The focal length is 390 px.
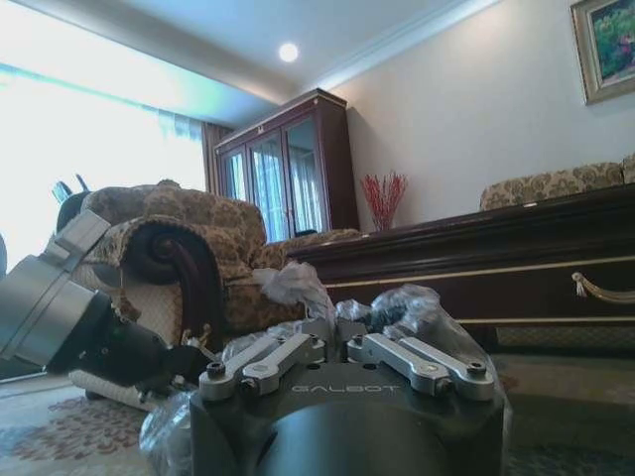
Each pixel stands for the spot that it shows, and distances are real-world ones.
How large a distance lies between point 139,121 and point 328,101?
6.363 feet

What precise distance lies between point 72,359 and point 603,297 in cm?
71.3

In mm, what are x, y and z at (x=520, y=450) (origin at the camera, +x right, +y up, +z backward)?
(470, -477, -870)

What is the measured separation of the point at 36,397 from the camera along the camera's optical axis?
1813 mm

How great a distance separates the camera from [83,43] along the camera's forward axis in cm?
284.5

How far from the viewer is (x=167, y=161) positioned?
4071 millimetres

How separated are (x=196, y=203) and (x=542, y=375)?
5.697 feet

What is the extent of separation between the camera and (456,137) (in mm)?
2976

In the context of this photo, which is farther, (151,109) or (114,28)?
(151,109)

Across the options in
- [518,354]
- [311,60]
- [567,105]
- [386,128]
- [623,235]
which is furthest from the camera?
[311,60]

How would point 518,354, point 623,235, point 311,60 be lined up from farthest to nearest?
point 311,60 → point 518,354 → point 623,235

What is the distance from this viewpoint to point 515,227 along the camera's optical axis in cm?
67.4

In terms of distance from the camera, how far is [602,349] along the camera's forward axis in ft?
5.31

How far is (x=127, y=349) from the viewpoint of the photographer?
308 millimetres

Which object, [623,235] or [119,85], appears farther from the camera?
[119,85]

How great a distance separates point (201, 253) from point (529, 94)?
252.7 cm

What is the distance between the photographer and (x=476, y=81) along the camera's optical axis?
288.2 cm

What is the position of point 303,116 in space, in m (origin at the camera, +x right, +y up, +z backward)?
(-0.089, 1.117, -3.483)

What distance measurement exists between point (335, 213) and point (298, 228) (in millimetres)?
434

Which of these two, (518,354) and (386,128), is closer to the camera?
(518,354)

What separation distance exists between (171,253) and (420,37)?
294.8 centimetres

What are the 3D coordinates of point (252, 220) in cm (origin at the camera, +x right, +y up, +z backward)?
(-35.6, 11.8, -229.2)

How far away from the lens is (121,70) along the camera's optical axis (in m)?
3.23
